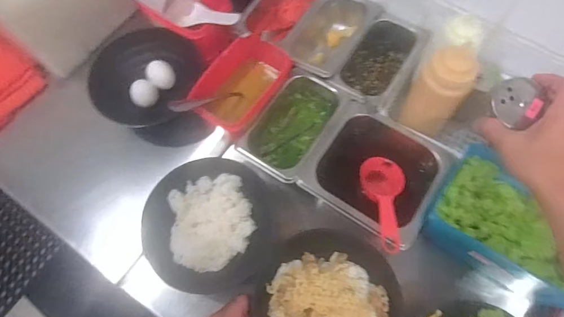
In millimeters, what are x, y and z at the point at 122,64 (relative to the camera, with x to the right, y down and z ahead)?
(-272, -160, 666)

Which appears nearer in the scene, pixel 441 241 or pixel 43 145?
pixel 441 241

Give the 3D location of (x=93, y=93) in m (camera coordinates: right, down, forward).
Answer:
(-0.312, -0.108, 0.645)

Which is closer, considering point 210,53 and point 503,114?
point 503,114

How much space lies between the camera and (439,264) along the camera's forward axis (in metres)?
0.577

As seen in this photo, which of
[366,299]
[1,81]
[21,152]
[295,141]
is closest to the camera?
[366,299]

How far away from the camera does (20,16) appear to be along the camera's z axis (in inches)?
23.20

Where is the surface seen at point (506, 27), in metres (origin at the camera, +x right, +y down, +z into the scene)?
(0.321, -0.188, 0.558)

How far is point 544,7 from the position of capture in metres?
0.508

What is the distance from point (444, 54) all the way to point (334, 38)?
24.7 centimetres

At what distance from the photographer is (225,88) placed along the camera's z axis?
63.8cm

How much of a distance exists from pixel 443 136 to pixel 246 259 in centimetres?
37.8

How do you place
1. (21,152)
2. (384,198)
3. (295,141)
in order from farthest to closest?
(21,152) → (295,141) → (384,198)

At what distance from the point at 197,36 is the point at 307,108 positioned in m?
0.215

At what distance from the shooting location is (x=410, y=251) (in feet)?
1.943

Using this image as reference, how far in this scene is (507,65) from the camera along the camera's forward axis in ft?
1.952

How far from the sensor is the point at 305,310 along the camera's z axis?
0.481 meters

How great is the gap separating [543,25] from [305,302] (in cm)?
48.4

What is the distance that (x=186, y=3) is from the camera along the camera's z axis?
0.691 m

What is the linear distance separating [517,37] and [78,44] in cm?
72.6

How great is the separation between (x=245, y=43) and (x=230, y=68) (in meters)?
0.047

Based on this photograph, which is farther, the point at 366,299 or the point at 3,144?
the point at 3,144

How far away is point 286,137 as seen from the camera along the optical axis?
2.028ft
